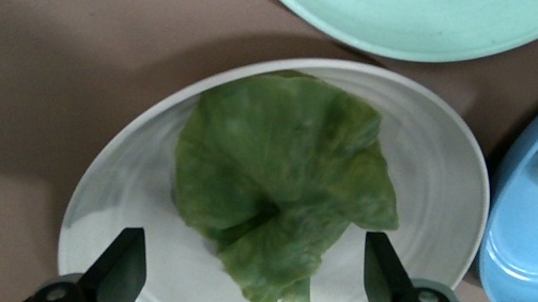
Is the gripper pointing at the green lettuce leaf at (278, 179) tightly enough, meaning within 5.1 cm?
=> Yes.
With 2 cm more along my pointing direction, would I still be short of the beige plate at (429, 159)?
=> Yes.
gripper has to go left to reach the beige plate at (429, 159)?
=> No.
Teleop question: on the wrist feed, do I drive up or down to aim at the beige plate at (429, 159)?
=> Up.
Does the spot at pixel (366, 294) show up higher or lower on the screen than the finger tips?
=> Lower.
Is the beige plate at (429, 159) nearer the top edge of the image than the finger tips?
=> Yes.
